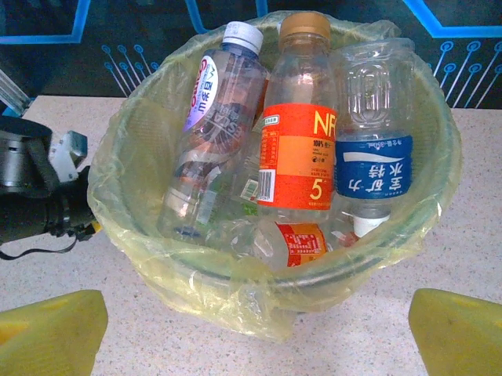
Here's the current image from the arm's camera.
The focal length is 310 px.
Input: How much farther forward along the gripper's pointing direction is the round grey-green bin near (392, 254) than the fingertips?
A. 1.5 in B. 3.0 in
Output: B. 3.0 in
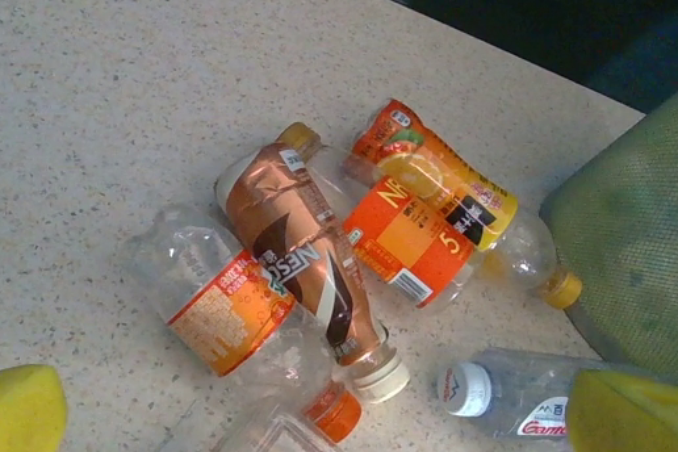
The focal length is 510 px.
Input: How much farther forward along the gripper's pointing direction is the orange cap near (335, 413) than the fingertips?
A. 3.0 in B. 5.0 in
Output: B. 5.0 in
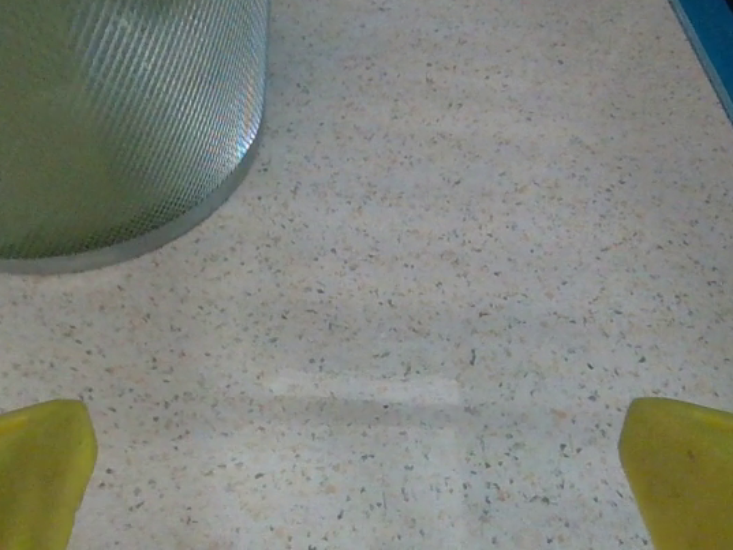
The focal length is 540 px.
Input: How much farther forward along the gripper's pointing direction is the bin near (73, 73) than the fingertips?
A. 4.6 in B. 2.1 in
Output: A. 4.6 in
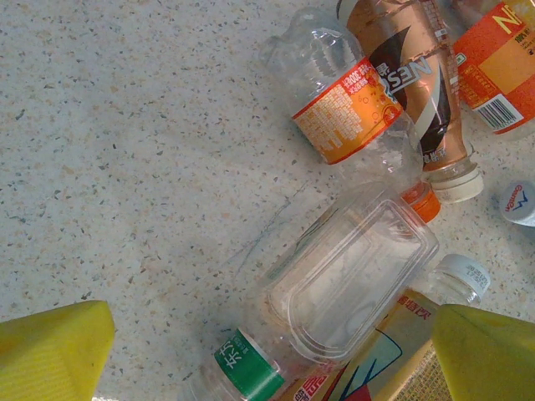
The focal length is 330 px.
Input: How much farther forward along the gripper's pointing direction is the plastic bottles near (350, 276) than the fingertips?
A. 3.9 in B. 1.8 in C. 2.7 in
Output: C. 2.7 in
